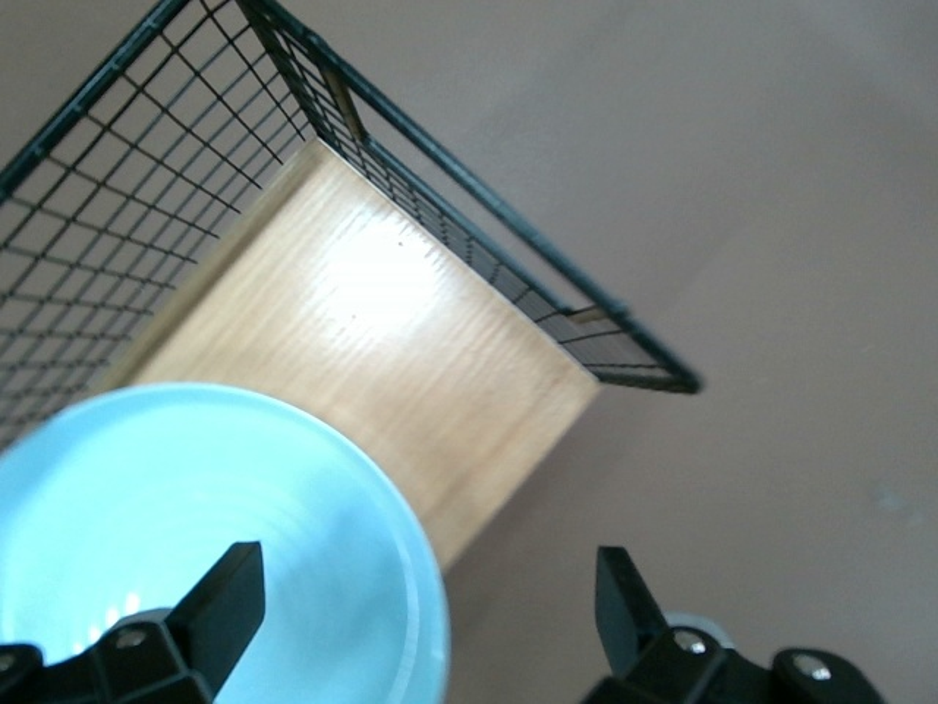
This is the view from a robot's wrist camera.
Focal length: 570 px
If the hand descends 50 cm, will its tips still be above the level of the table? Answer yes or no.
No.
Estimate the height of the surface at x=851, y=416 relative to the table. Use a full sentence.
Measured up from the table, the surface at x=851, y=416 is at 0.0 cm.
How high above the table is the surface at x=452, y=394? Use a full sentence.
Relative to the table, the height of the surface at x=452, y=394 is 15.6 cm.
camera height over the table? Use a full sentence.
The lens's height over the table is 38.3 cm.
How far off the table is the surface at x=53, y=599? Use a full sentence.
Measured up from the table, the surface at x=53, y=599 is at 17.3 cm.
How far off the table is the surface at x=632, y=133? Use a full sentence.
Relative to the table, the height of the surface at x=632, y=133 is 0.0 cm.
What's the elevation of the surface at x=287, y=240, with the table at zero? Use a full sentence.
Measured up from the table, the surface at x=287, y=240 is at 15.9 cm.
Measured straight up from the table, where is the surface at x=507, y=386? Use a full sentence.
The surface at x=507, y=386 is 15.7 cm above the table.
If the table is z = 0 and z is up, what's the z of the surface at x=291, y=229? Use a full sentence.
Measured up from the table, the surface at x=291, y=229 is at 15.9 cm.
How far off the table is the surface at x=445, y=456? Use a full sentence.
The surface at x=445, y=456 is 15.5 cm above the table.
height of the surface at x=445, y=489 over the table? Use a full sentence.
Measured up from the table, the surface at x=445, y=489 is at 15.4 cm.
